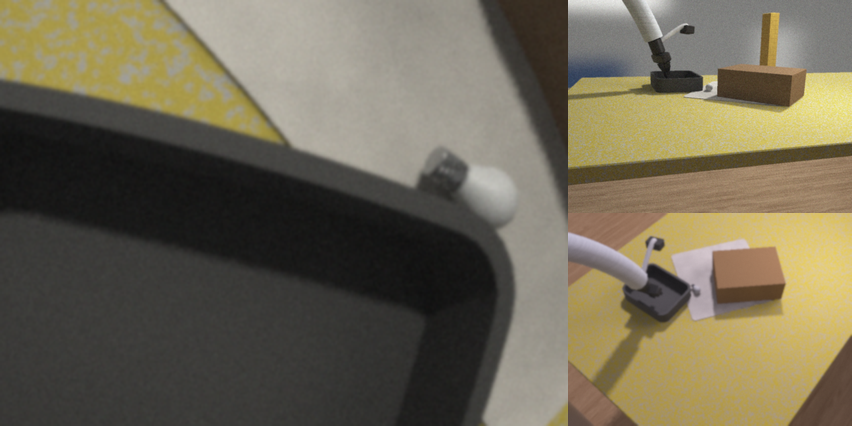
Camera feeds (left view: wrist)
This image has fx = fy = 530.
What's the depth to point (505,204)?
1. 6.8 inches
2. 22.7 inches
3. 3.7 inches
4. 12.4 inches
1
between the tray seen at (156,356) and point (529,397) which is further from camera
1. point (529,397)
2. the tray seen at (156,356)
1
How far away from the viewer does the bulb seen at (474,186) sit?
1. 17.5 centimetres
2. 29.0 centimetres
1
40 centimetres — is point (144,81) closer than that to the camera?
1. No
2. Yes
2
